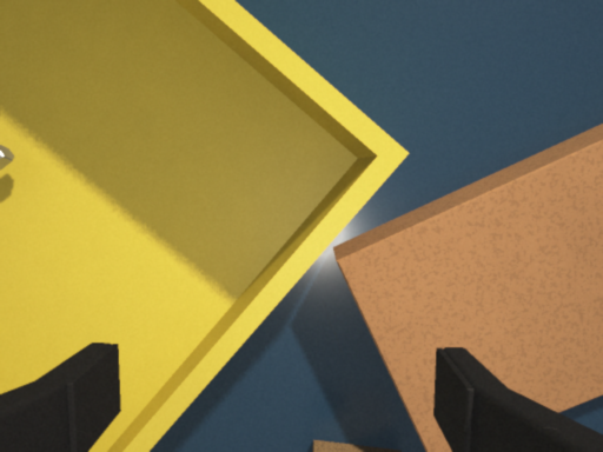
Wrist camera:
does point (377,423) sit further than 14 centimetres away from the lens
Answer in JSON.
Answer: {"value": true}
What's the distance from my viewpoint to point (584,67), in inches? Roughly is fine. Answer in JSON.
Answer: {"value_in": 8}
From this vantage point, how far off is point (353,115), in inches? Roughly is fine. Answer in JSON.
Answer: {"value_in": 6}
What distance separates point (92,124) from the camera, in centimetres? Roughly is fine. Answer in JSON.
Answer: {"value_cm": 21}
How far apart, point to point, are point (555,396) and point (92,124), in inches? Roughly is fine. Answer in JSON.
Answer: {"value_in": 10}
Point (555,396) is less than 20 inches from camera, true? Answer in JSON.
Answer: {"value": true}
